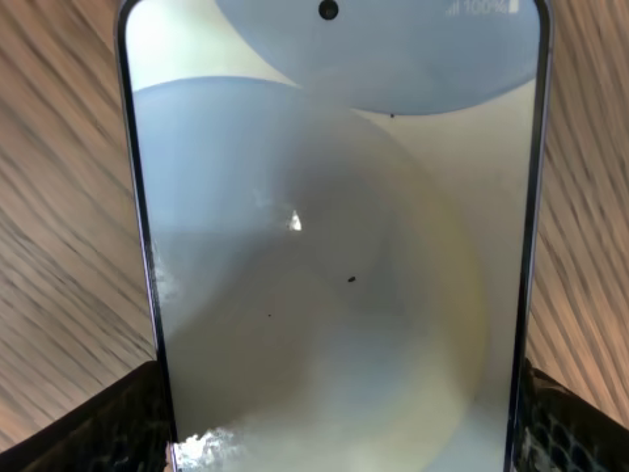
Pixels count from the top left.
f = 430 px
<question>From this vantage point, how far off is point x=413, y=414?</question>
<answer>8.3 cm</answer>
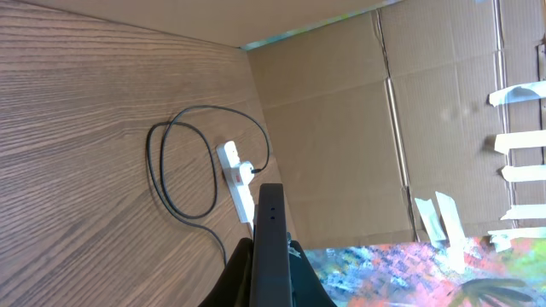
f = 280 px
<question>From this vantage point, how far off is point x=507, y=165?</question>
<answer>85.4 cm</answer>
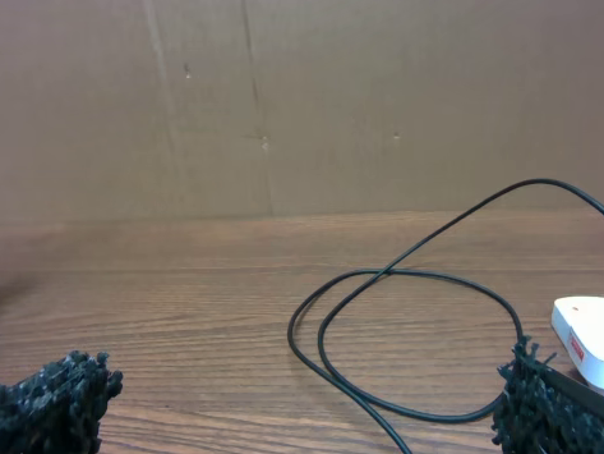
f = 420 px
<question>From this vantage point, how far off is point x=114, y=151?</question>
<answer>67.1 cm</answer>
